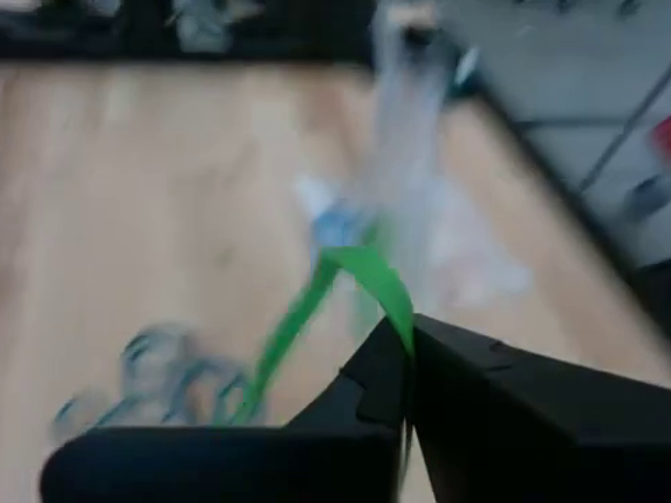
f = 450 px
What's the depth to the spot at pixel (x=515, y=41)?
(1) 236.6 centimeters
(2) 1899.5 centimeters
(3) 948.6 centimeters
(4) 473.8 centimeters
(1) 236.6 centimeters

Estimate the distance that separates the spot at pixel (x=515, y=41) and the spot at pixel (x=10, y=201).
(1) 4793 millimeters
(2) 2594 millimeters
(2) 2594 millimeters

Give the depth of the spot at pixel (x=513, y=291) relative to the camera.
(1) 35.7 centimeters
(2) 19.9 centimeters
(1) 35.7 centimeters

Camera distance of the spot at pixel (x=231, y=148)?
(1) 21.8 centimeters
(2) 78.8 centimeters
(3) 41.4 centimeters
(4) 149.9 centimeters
(3) 41.4 centimeters

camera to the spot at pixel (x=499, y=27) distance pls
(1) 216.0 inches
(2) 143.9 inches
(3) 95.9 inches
(3) 95.9 inches

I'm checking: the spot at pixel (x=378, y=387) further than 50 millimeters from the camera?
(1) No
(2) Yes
(2) Yes

